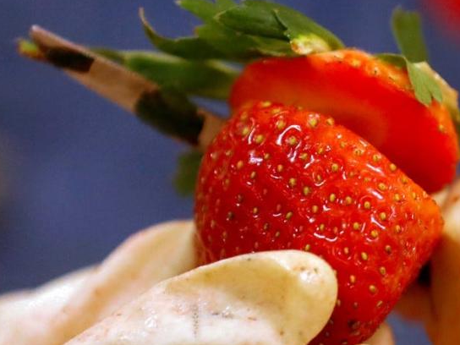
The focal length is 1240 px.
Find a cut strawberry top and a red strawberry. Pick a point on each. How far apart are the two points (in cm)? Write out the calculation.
Cut strawberry top: at (361, 107), depth: about 24.2 cm
Red strawberry: at (314, 216), depth: about 22.9 cm
Offset in the image plane: about 2.2 cm
Depth offset = 24.2 - 22.9 = 1.3 cm
Distance = sqrt(offset in the image plane^2 + depth offset^2) = sqrt(2.2^2 + 1.3^2) = 2.6 cm
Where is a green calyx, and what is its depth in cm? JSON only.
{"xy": [262, 41], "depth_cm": 24.3}
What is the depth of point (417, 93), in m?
0.236
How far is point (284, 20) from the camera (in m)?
0.241
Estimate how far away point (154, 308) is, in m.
0.228
